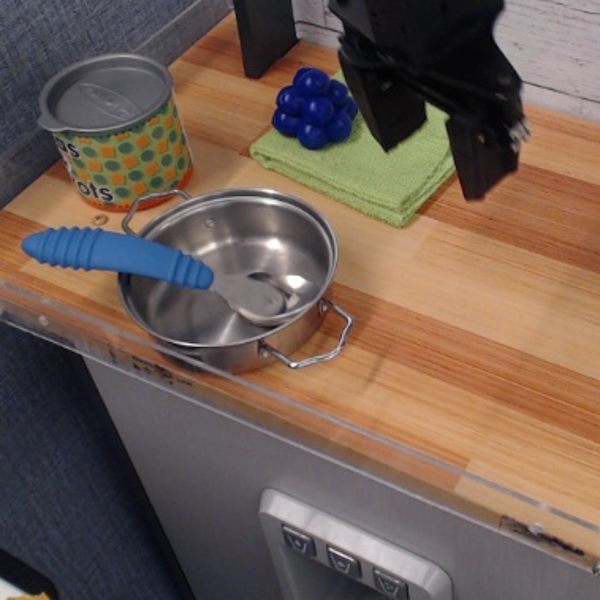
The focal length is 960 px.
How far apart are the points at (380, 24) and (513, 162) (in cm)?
8.0
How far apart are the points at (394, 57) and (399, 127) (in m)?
0.066
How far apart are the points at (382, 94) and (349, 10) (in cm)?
3.9
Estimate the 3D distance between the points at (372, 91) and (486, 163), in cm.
5.9
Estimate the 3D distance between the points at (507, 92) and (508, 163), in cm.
6.1
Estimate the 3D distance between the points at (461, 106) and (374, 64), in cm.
5.0
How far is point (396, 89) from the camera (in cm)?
41.2
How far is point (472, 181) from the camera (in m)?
0.380
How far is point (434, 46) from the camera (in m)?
0.355
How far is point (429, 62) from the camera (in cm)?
35.7
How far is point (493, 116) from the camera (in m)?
0.358
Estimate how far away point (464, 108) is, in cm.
35.9
